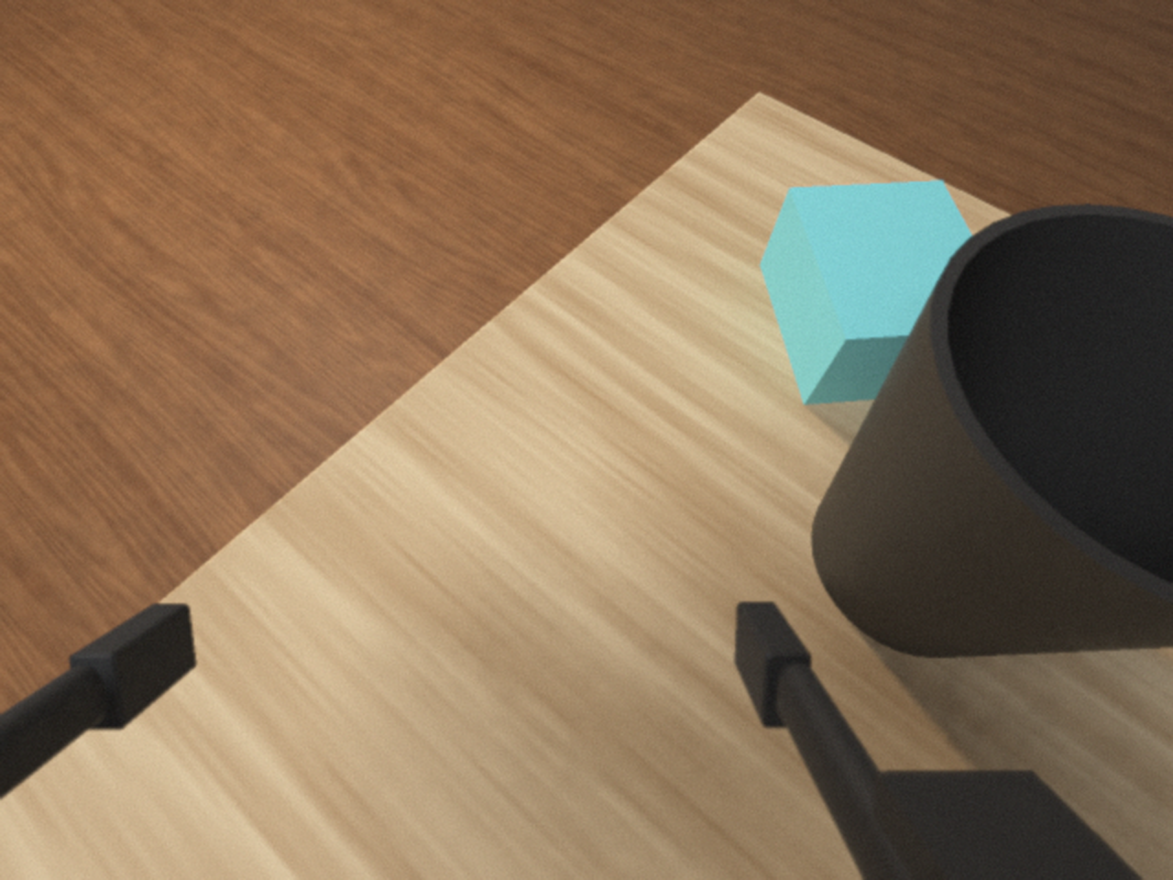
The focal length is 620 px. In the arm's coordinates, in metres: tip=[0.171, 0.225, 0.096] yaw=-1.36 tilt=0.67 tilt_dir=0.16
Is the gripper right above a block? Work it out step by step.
Block: pixel (856, 279)
Spot straight below the gripper: (501, 684)
Offset right in the picture ≈ 0.108 m
Offset up in the picture ≈ 0.115 m
Picture right, in the arm's axes = (cos(yaw), sin(yaw)) = (cos(-1.36), sin(-1.36)) = (0.209, -0.978)
Picture up, in the arm's axes = (-sin(yaw), cos(yaw)) = (0.978, 0.209)
Move = offset right · picture right + offset up · picture up = 0.108 · (0.209, -0.978) + 0.115 · (0.978, 0.209) = (0.135, -0.082) m
New position = tip + move = (0.171, 0.225) + (0.135, -0.082) = (0.306, 0.143) m
Length of the move = √(0.135² + (-0.082)²) = 0.158 m
Lined up (within 0.02 m)? 0.158 ≥ 0.02, so no
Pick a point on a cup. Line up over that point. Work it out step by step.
Cup: pixel (1056, 413)
Spot straight below the gripper: (501, 684)
Offset right in the picture ≈ 0.146 m
Offset up in the picture ≈ 0.061 m
Picture right, in the arm's axes = (cos(yaw), sin(yaw)) = (cos(-1.36), sin(-1.36)) = (0.209, -0.978)
Picture up, in the arm's axes = (-sin(yaw), cos(yaw)) = (0.978, 0.209)
Move = offset right · picture right + offset up · picture up = 0.146 · (0.209, -0.978) + 0.061 · (0.978, 0.209) = (0.090, -0.130) m
New position = tip + move = (0.171, 0.225) + (0.090, -0.130) = (0.261, 0.095) m
Length of the move = √(0.090² + (-0.130)²) = 0.158 m
Already lined up (within 0.02 m)? 0.158 ≥ 0.02, so no
